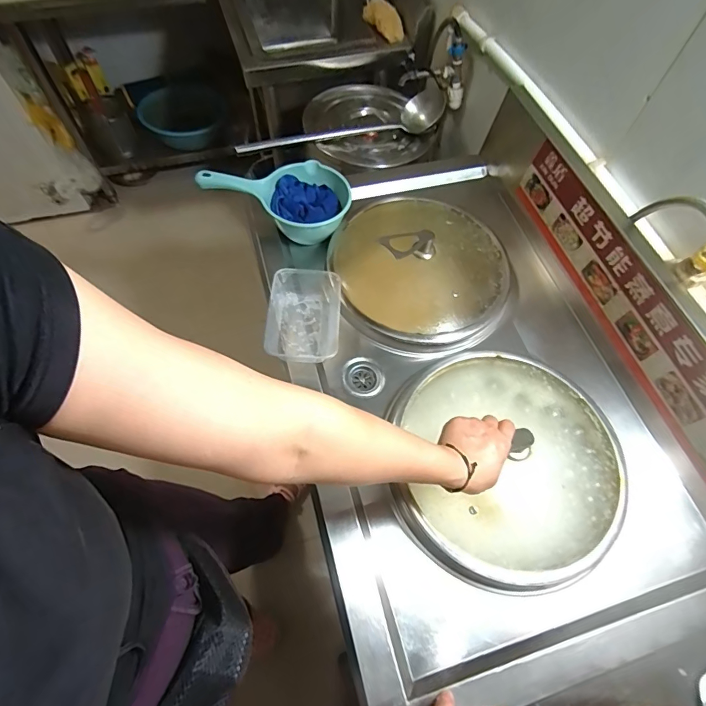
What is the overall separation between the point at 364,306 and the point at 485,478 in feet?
1.224

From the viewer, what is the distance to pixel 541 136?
2.365 feet

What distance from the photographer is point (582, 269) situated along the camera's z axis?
699 millimetres

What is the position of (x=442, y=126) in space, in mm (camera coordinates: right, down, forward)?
(234, -592, 1092)

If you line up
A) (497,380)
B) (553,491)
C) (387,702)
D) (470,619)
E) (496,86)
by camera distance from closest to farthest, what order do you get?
(387,702)
(470,619)
(553,491)
(497,380)
(496,86)

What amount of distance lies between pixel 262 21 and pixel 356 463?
4.608ft

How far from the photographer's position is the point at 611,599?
0.538 m

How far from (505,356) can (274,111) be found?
37.53 inches

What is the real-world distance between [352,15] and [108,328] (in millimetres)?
1570

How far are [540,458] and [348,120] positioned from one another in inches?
35.10

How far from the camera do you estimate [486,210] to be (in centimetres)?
125.3

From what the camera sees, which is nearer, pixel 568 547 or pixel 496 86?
pixel 568 547

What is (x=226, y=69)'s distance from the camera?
145.4cm

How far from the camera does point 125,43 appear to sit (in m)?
1.608

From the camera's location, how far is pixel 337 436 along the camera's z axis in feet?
1.055

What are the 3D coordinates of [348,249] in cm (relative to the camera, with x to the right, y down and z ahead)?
(-0.7, -18.6, 74.8)

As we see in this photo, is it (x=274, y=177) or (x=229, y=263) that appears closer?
(x=274, y=177)

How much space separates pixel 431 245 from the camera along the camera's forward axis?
0.710 metres

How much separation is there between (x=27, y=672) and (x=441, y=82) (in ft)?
3.836

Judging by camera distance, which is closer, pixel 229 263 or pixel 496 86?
pixel 496 86

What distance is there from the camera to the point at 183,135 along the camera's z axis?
62.83 inches

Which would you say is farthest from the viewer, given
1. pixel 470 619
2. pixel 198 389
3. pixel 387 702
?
pixel 470 619

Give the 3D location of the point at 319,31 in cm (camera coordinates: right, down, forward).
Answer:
(-10.5, -100.3, 130.5)
